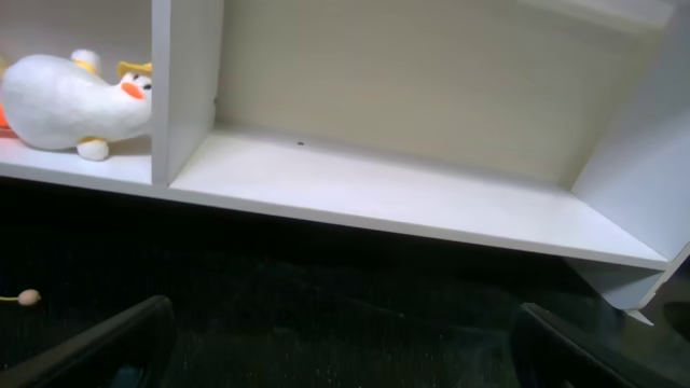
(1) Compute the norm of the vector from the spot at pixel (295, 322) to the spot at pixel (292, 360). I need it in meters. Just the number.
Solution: 0.041
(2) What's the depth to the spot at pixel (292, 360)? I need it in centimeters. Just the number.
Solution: 28.0
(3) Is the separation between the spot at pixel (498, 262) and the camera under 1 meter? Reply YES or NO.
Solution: YES
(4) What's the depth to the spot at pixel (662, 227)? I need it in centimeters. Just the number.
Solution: 44.5
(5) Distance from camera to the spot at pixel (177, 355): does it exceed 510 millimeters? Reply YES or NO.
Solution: NO
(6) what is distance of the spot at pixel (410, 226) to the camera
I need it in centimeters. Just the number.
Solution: 33.4
